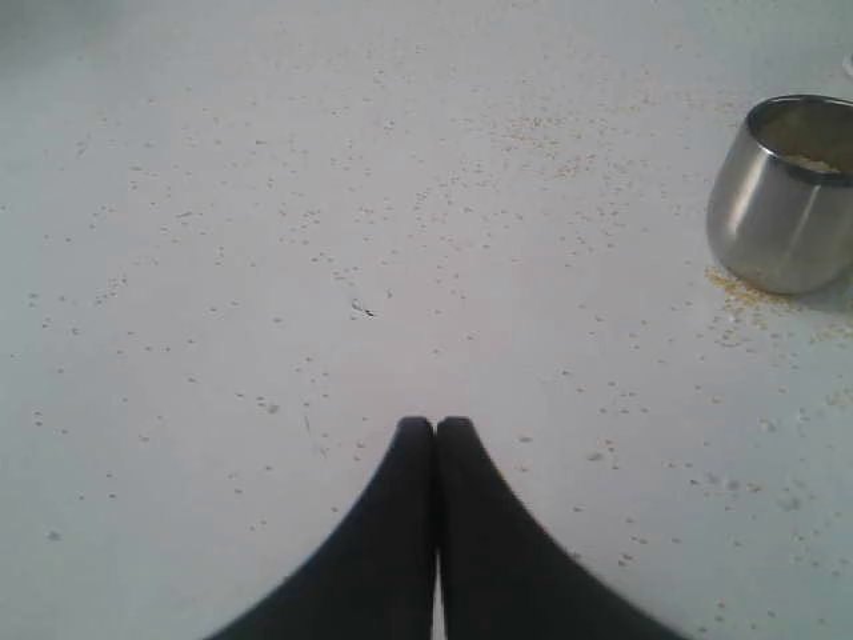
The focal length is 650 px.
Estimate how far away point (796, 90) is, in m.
0.47
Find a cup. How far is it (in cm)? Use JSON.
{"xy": [788, 192], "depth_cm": 28.2}
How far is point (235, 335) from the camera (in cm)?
31.6
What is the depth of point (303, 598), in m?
0.07
